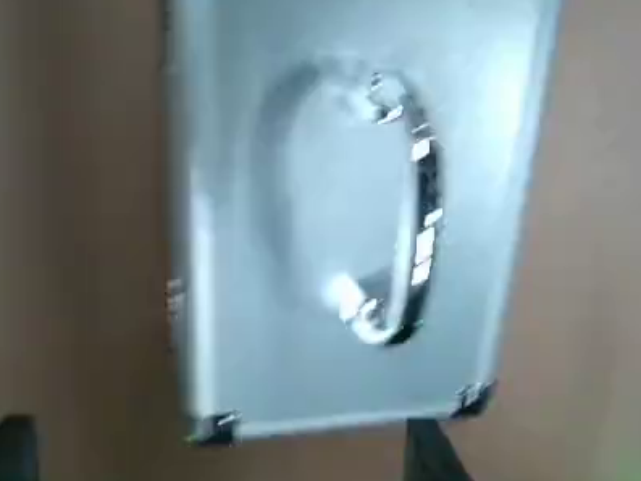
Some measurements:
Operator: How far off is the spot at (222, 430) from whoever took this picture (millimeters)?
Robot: ~301 mm
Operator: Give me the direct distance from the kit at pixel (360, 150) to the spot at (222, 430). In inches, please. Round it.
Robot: ~6 in
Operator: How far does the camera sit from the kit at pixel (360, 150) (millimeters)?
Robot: ~261 mm
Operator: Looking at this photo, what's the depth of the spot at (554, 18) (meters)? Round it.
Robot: ~0.26 m
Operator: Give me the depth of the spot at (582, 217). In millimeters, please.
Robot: ~496 mm
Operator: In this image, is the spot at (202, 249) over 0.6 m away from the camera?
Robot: no
